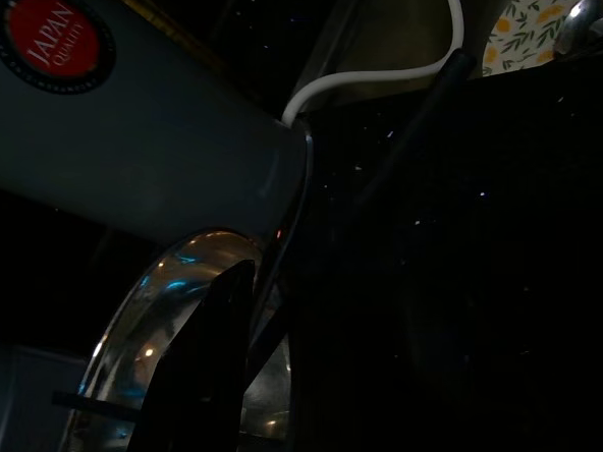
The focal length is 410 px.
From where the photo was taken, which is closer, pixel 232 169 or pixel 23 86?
pixel 23 86

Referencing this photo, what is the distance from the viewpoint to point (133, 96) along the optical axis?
0.194m

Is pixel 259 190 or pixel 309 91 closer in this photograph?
pixel 259 190

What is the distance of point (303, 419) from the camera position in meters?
0.119

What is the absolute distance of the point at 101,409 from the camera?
0.171 metres

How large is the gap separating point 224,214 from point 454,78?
15.4 centimetres

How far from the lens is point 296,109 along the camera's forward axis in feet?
1.063

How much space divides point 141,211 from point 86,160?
0.128 feet

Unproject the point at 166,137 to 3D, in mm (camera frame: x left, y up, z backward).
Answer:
(69, 45, -208)

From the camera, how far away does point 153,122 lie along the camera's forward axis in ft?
0.665

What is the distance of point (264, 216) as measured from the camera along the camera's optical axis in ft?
0.814

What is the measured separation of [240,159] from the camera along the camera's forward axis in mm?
238

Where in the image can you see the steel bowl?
(162, 346)

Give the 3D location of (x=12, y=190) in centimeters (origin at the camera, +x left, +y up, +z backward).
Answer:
(14.0, 1.7, -19.4)

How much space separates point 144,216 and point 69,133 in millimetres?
56

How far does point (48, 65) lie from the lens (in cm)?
16.8

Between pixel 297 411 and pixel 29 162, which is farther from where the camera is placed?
pixel 29 162

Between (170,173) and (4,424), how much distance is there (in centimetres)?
17.3
